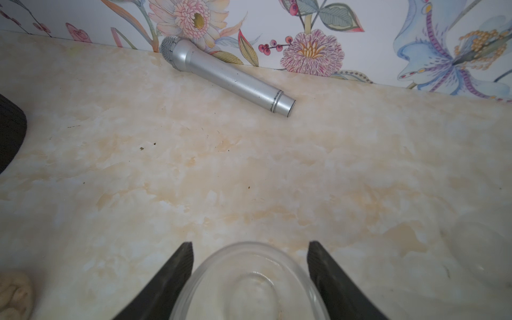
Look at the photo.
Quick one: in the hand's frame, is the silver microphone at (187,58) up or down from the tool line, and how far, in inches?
3.4 in up
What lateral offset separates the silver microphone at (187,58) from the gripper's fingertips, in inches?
3.9 in to the left
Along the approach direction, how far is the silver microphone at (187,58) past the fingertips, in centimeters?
approximately 24.6 cm
